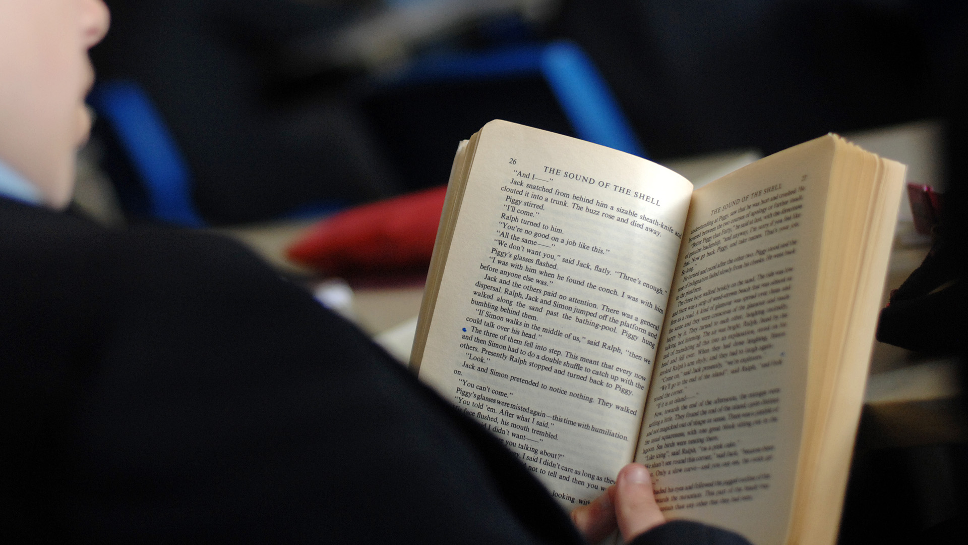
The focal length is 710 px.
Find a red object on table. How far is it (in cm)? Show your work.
Position in the image: (374, 237)
Edges: (290, 259), (439, 218)
Size in the image = √((439 − 290)² + (259 − 218)²) = 155 px
True size ≈ 13.7 cm
Distance from the camera = focal length × true size / size in the image = 710 × 13.7 / 155 = 62.8 cm
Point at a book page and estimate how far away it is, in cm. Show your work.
Position in the image: (556, 302)
Edges: (548, 488), (562, 136)
Size in the image = √((562 − 548)² + (488 − 136)²) = 352 px
True size ≈ 15.1 cm
Distance from the camera = focal length × true size / size in the image = 710 × 15.1 / 352 = 30.5 cm
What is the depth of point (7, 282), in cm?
20.8
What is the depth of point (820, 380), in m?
0.265
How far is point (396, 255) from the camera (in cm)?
61.3
